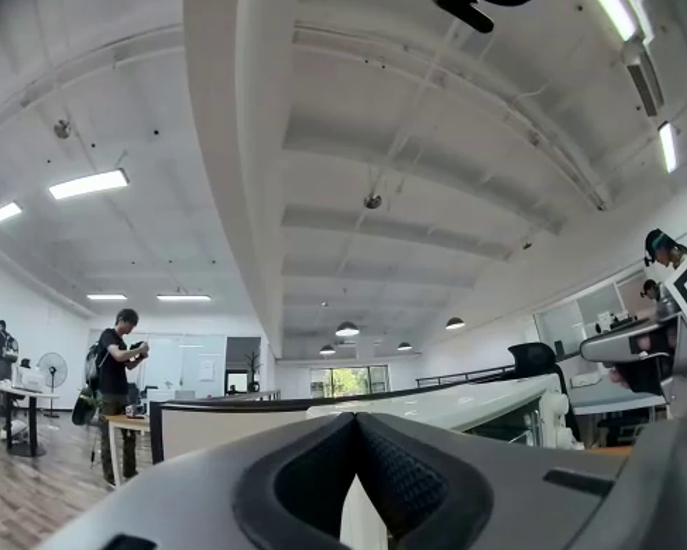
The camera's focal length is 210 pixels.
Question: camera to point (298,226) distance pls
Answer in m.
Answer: 3.609m

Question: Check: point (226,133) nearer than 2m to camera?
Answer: Yes

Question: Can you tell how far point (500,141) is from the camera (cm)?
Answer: 227.9cm

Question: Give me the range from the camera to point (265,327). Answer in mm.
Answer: 3729mm

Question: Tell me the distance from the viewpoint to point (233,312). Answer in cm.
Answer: 500.0cm

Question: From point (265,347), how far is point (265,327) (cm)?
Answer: 144.6cm

